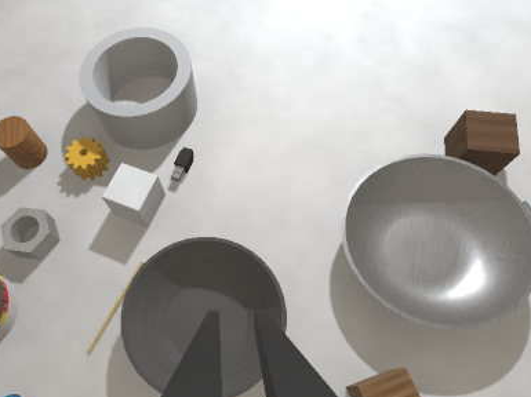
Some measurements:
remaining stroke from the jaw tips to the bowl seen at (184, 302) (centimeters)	13
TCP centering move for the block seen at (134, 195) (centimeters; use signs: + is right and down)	-7, -2
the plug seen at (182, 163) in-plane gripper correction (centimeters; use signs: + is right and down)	-4, -5
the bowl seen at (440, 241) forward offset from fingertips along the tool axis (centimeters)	15
